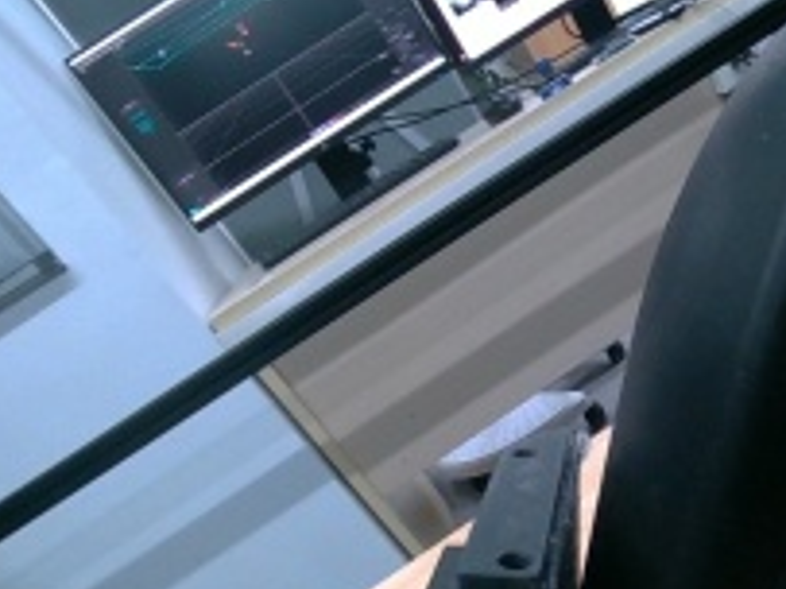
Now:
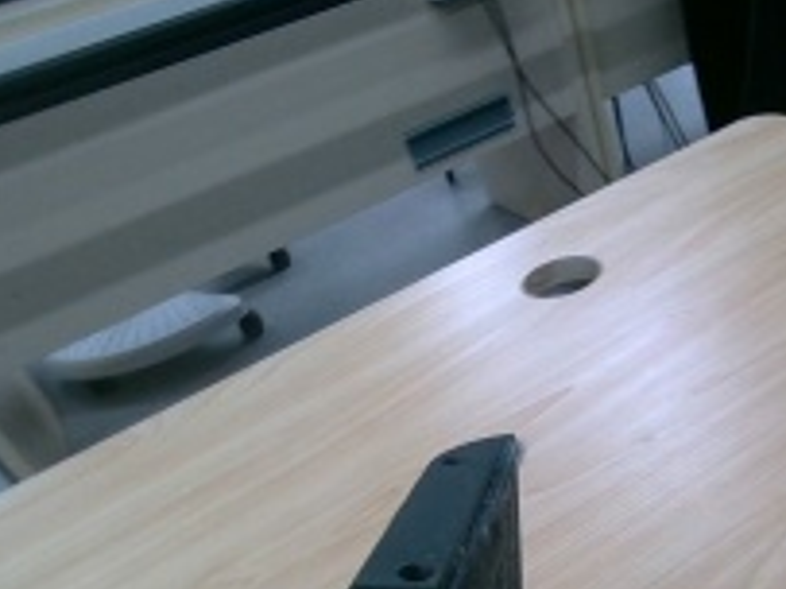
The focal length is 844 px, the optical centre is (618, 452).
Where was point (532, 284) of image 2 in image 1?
out of view
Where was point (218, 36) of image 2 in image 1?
[540, 175]
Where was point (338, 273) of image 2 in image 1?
hidden
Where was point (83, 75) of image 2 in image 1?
[443, 231]
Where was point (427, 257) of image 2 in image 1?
hidden
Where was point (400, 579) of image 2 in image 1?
on the gripper
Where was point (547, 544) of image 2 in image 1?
out of view
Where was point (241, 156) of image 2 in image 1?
[572, 270]
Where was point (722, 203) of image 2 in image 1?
out of view
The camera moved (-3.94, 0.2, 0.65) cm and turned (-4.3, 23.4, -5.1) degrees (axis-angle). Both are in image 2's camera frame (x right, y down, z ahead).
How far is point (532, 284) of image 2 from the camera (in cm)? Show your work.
Match in image 1: out of view, so can't triangulate
Depth ≈ 51.9 cm
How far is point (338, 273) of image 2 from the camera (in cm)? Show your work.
Match in image 1: hidden, so can't triangulate
Depth ≈ 202.9 cm
